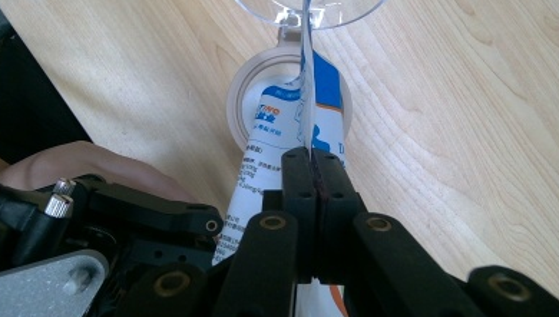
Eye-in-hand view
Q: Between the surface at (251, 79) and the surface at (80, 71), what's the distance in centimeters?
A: 18.1 cm
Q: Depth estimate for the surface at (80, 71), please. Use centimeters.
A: 27.7 cm
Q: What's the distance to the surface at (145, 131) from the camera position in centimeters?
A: 28.0 cm
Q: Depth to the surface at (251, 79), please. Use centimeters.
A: 19.4 cm
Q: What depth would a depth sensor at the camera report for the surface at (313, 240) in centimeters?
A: 8.3 cm
